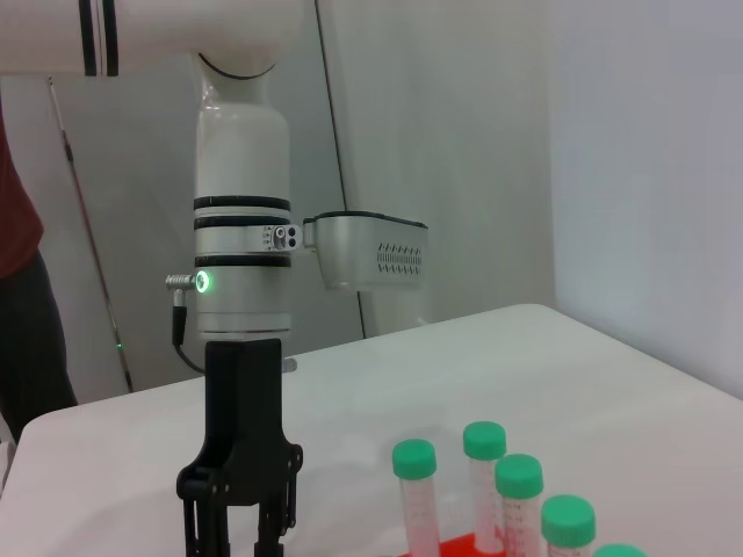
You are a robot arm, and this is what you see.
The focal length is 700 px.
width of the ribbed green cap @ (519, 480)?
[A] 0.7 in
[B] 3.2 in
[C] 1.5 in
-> [A] 0.7 in
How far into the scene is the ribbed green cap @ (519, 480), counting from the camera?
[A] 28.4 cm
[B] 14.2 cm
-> [A] 28.4 cm
